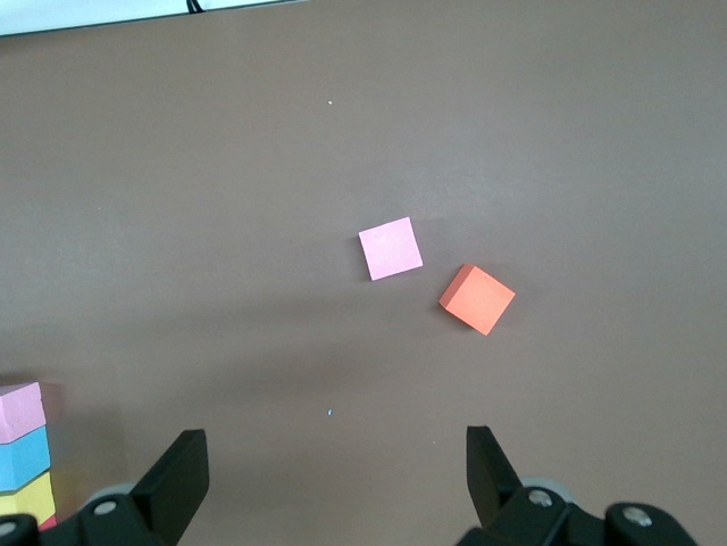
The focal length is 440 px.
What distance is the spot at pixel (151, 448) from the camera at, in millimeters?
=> ~605 mm
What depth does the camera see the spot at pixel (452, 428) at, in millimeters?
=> ~590 mm
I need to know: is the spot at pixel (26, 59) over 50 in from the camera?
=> No
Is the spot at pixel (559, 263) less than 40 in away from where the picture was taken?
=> Yes
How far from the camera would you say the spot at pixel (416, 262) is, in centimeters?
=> ~52.1 cm
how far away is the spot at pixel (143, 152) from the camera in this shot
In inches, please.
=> ~22.8 in
